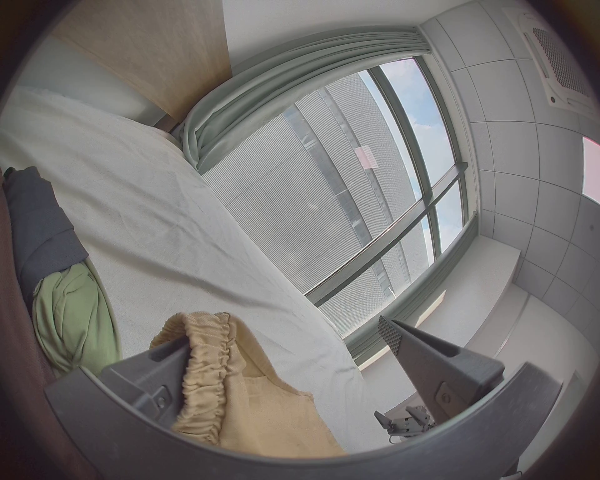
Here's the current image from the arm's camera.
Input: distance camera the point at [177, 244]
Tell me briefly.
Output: 1.0 ft or so.
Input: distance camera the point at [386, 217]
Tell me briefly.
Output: 4.7 ft or so.
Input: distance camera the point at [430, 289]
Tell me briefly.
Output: 5.4 ft or so.
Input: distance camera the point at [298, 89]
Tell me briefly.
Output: 2.4 ft or so.
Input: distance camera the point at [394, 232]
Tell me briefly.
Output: 4.6 ft or so.
